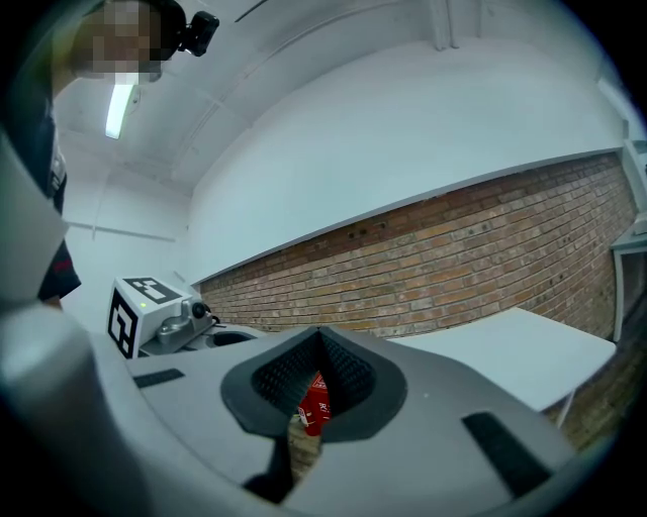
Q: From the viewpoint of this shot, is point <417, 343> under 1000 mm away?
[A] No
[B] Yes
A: [B] Yes
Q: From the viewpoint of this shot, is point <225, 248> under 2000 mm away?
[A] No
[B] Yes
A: [B] Yes
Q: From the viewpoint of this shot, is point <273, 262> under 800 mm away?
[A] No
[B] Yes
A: [A] No
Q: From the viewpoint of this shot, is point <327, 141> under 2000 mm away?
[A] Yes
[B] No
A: [A] Yes
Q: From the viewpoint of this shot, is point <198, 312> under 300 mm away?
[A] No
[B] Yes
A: [B] Yes
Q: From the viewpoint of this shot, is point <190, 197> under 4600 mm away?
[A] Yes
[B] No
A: [A] Yes
